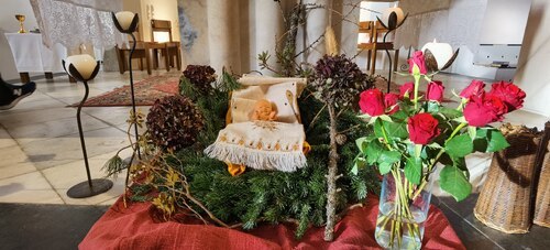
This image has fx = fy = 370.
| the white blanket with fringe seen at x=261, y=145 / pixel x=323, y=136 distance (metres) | 0.3 |
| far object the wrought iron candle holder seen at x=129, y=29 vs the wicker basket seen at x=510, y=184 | wrought iron candle holder |
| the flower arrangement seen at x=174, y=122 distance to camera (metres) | 1.2 |
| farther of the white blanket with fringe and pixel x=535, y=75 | pixel x=535, y=75 |
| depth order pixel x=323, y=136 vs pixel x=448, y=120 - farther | pixel x=323, y=136 |
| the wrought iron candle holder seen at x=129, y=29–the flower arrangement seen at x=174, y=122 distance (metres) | 0.6 |
